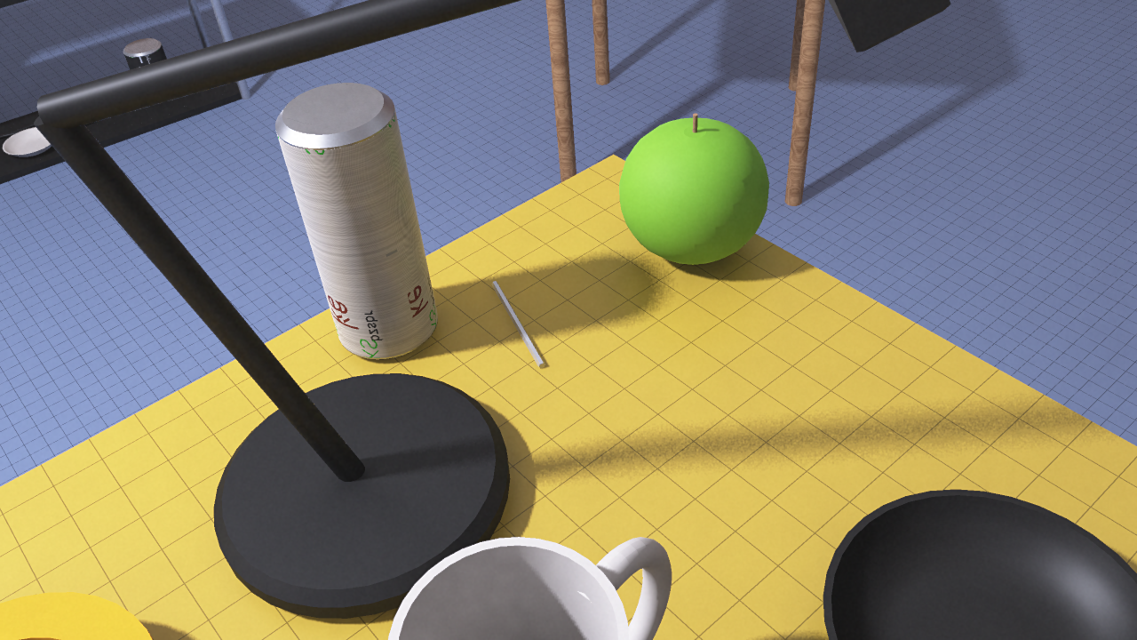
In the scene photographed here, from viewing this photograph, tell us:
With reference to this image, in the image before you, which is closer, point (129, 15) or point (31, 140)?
point (31, 140)

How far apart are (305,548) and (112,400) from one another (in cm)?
112.7

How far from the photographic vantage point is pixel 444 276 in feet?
1.82

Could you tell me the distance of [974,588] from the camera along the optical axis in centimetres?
38.4

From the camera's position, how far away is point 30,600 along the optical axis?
0.38 m

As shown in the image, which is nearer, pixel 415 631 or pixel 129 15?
pixel 415 631

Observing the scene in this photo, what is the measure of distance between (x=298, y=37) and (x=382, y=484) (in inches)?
8.04

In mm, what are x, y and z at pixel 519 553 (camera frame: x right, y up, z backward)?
(-15, -72, -302)

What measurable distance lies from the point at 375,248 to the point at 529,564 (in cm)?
20.2

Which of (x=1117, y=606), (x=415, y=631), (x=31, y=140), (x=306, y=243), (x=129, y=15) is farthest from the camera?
(x=129, y=15)

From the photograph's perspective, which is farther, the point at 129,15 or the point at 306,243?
the point at 129,15

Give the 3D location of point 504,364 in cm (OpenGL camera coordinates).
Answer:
(-3.2, -2.2, -49.9)

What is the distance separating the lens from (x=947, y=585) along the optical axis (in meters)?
0.39

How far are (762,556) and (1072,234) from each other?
4.410ft

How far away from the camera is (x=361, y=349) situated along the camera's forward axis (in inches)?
19.68

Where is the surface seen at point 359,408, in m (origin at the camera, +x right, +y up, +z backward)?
(-0.098, -0.041, -0.458)

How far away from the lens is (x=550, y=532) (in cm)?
42.1

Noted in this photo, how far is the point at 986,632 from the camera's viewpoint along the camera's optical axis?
37.0cm

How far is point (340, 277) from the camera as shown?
1.535ft

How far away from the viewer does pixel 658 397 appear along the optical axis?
1.559 feet

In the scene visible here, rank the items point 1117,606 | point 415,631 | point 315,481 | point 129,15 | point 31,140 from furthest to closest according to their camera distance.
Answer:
point 129,15 > point 31,140 > point 315,481 > point 1117,606 > point 415,631

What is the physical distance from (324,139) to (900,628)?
304 mm

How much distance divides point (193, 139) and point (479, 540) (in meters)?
1.72
